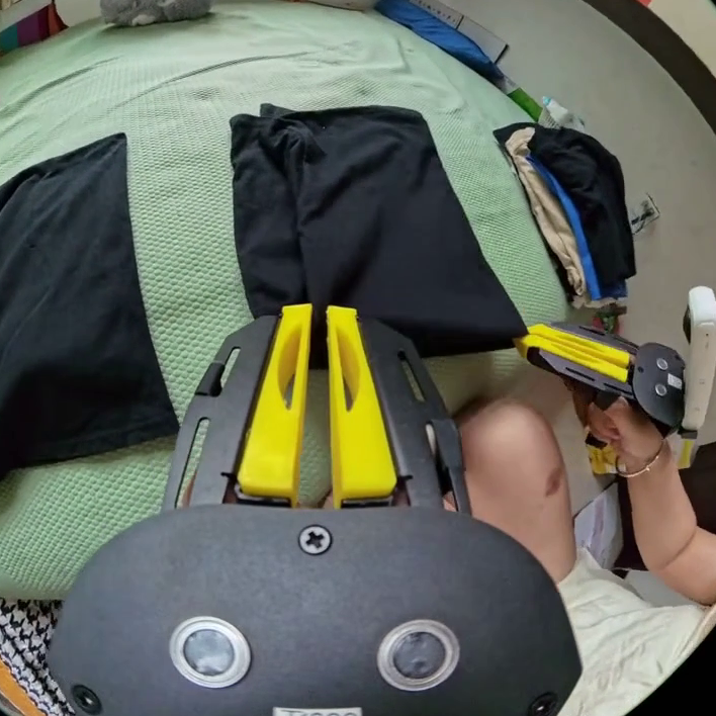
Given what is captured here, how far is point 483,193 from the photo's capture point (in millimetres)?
457

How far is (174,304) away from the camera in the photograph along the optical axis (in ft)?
0.823

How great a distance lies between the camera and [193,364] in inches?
9.91

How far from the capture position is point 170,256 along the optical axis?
0.252 m

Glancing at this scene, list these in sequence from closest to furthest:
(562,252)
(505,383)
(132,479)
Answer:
1. (132,479)
2. (505,383)
3. (562,252)

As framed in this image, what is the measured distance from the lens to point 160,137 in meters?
0.264

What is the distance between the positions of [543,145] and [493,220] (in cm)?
22.8

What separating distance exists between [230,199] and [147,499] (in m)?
0.355

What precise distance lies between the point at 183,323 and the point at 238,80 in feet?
1.657

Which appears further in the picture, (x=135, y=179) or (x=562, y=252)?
(x=562, y=252)

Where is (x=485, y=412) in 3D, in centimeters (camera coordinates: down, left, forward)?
(6.9, -15.9, 33.4)

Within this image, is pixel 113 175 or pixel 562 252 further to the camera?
pixel 562 252

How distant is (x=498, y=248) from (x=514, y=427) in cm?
29.9

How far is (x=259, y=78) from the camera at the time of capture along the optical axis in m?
0.359

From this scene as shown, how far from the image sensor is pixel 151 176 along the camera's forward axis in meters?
0.252

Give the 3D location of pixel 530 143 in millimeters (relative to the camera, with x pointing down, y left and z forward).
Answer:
(-431, -384, 429)

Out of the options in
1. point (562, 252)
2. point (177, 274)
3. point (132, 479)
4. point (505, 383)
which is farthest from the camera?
point (562, 252)

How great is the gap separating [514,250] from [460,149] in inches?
9.82

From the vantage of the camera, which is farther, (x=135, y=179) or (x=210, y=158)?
(x=210, y=158)

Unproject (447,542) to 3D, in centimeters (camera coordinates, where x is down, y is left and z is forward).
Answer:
(3.9, -2.0, 5.3)

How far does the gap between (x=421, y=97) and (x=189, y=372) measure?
77.7 cm

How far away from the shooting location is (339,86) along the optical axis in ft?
1.364

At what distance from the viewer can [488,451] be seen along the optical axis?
0.989ft
